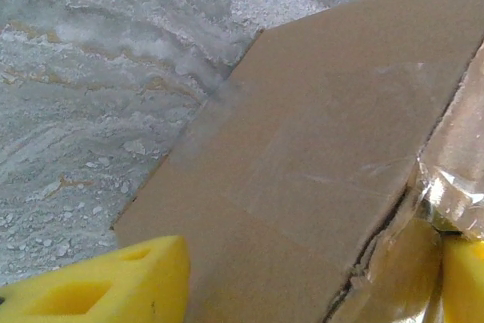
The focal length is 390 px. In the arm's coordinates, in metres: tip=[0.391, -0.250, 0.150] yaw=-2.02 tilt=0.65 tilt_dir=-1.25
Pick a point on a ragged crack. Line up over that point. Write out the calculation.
Ragged crack: pixel (360, 262)
Where the gripper would land: (306, 256)
Gap right in the image ≈ -0.003 m
Gap up in the image ≈ 0.008 m
Image right, in the arm's axes = (cos(yaw), sin(yaw)) = (cos(-2.02), sin(-2.02)) = (-0.434, -0.901)
Image up, in the arm's axes = (-sin(yaw), cos(yaw)) = (0.901, -0.434)
Move = gap right * image right + gap up * image up = -0.003 * (-0.434, -0.901) + 0.008 * (0.901, -0.434) = (0.009, -0.001) m
New position = tip + move = (0.391, -0.250) + (0.009, -0.001) = (0.400, -0.251) m
Length of the move = sqrt(0.009^2 + (-0.001)^2) = 0.009 m
Lined up to begin with (within 0.02 m)? 0.009 < 0.02, so yes
